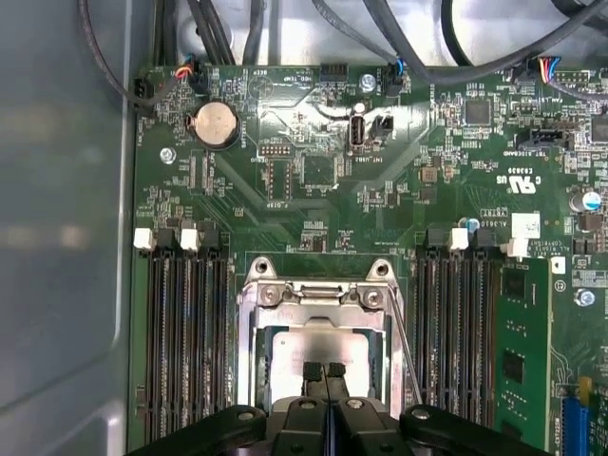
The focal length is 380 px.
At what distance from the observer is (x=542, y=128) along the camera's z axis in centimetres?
17.3

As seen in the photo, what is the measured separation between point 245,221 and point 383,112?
0.271 feet

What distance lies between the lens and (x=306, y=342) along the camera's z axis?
0.167m

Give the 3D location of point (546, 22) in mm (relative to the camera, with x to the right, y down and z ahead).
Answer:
(124, -106, 188)

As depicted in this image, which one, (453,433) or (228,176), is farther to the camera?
(228,176)

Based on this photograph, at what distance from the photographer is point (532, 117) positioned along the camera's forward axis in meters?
0.174

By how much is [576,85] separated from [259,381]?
0.201 metres

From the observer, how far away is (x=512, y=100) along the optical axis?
17.5cm

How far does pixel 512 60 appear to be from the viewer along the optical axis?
0.546ft

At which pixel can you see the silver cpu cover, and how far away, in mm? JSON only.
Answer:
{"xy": [313, 294], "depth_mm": 169}

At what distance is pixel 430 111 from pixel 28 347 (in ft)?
0.603

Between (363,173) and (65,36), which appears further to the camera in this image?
(363,173)

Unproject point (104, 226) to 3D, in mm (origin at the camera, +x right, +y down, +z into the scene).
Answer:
(-84, -2, 161)

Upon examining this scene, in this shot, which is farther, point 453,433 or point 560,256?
point 560,256

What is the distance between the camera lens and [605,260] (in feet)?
0.561

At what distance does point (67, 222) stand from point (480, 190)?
0.173 m

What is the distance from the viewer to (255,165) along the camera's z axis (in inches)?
7.01

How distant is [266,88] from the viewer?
7.05 inches

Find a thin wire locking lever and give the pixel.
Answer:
(406,347)
